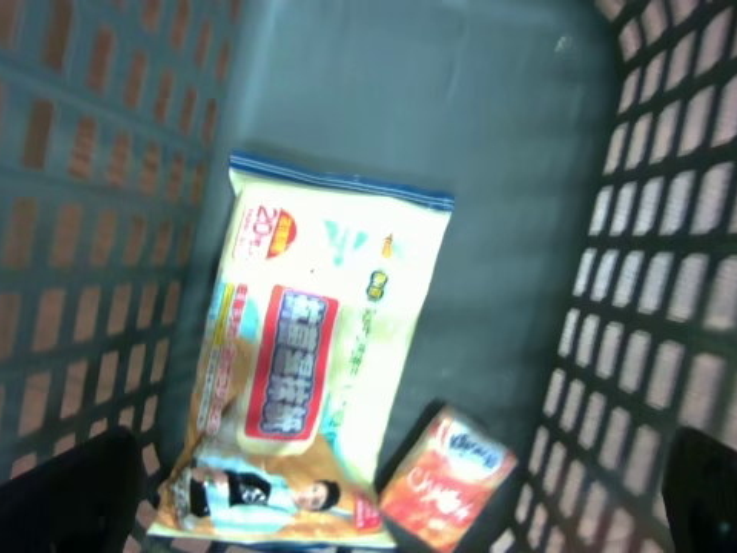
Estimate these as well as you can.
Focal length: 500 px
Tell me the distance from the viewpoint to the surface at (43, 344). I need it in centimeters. The camera is 21.6 cm from the surface at (43, 344).
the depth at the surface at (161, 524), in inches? Its depth is about 11.0 in.
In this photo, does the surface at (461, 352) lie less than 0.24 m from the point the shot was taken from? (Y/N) N.
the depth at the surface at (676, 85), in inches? Its depth is about 9.1 in.
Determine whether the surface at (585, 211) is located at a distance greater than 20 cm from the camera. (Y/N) Y.
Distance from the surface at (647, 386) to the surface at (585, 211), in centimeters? Somewhere around 12.7 cm.
